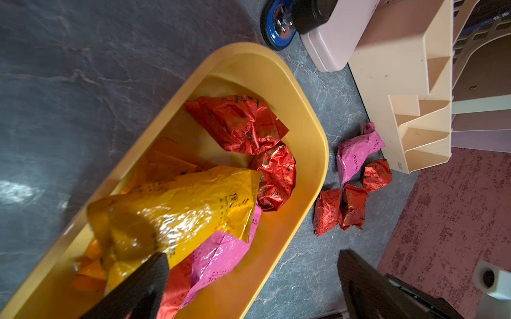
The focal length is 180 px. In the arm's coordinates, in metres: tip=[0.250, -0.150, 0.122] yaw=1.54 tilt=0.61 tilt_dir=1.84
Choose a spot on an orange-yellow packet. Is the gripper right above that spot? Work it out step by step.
Orange-yellow packet: pixel (179, 210)
Going straight down, the gripper lands at: (223, 220)
Error right in the image ≈ -0.028 m
Error up in the image ≈ 0.019 m
Image right, in the arm's axes = (cos(yaw), sin(yaw)) = (cos(1.54), sin(1.54)) = (0.031, 1.000)
Image up, in the arm's axes = (-sin(yaw), cos(yaw)) = (-1.000, 0.031)
Move = error right × image right + error up × image up = -0.028 × (0.031, 1.000) + 0.019 × (-1.000, 0.031) = (-0.020, -0.027) m
New position = tip + move = (0.250, -0.150) + (-0.020, -0.027) = (0.230, -0.177) m
Distance to move = √((-0.020)² + (-0.027)²) = 0.034 m
Lined up (within 0.02 m)? 0.034 ≥ 0.02, so no
